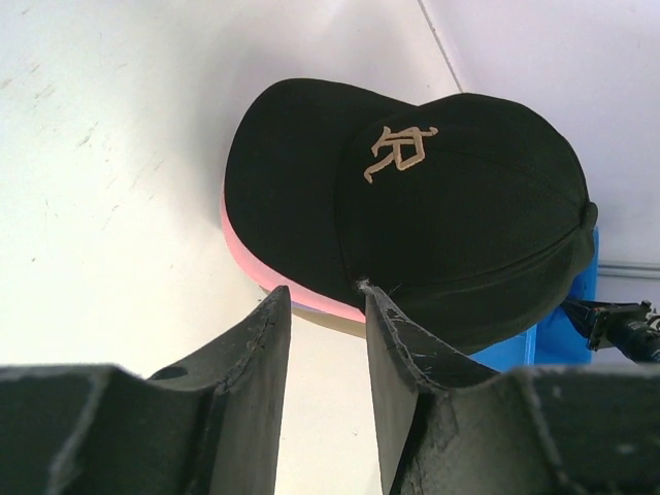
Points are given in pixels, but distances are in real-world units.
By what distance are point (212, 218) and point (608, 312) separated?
635 millimetres

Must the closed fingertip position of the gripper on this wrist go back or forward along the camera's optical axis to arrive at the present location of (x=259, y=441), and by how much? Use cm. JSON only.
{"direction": "back", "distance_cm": 6.6}

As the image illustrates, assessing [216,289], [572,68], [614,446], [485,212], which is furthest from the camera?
[572,68]

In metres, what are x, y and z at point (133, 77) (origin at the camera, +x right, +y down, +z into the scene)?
(-0.143, -0.122, 0.284)

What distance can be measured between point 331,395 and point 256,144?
0.296m

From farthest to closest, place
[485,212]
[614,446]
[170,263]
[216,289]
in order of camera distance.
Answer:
[216,289], [170,263], [485,212], [614,446]

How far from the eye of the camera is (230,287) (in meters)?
0.348

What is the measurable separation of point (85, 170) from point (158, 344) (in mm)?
135

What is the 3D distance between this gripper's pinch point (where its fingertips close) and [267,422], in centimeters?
6.1

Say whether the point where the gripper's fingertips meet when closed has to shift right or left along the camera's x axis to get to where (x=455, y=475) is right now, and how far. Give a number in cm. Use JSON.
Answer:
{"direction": "right", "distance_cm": 1.9}

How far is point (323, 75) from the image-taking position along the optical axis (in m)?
0.418

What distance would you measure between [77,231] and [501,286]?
0.879 feet

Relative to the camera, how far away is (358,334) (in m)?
0.334

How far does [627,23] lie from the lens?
1.614ft

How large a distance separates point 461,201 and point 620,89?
0.522m

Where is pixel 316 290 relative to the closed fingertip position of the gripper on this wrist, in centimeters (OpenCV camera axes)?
(-0.9, 1.0, 12.6)

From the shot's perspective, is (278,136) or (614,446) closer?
(614,446)

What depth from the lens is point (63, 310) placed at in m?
0.258

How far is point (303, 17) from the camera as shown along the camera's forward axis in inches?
15.64

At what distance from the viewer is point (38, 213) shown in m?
0.247

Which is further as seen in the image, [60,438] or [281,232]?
[281,232]

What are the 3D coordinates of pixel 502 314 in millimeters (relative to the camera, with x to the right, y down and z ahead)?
(101, 39, 237)

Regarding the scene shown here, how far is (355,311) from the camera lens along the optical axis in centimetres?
28.0

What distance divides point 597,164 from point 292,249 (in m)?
0.657

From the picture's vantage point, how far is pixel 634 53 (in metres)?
0.517

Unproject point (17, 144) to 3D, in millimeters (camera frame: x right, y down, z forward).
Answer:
(-189, -62, 238)

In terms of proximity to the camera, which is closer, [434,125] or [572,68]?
[434,125]
